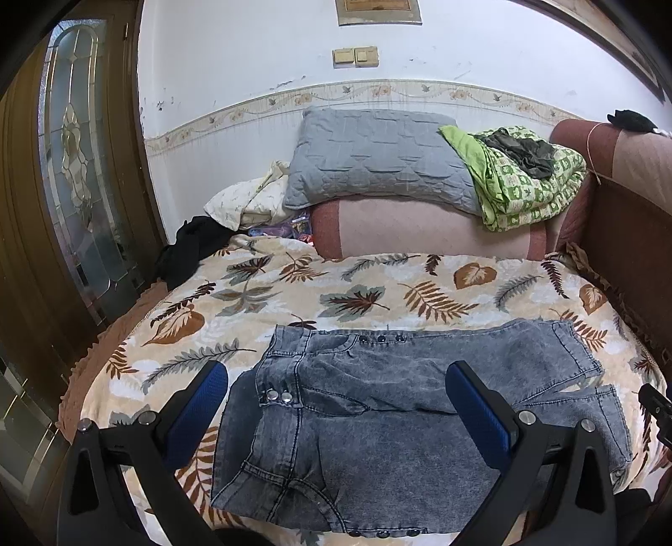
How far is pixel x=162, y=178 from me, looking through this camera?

1025 millimeters

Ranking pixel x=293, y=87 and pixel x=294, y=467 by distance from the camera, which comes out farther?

Pixel x=293, y=87

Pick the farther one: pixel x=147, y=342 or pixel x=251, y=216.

Pixel x=251, y=216

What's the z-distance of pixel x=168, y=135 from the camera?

930 millimeters

